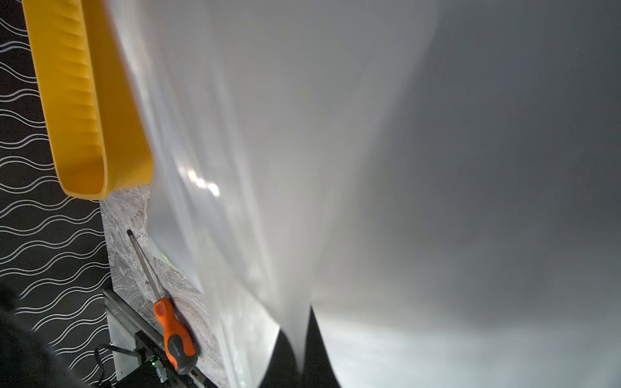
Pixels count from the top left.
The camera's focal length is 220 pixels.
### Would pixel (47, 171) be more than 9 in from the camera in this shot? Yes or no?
yes

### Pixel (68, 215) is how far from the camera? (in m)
0.492 m

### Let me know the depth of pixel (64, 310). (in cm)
49.8 cm

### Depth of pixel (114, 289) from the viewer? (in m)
0.512 m

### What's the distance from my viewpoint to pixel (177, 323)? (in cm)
33.4 cm

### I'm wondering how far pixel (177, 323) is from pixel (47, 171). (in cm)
43.8 cm

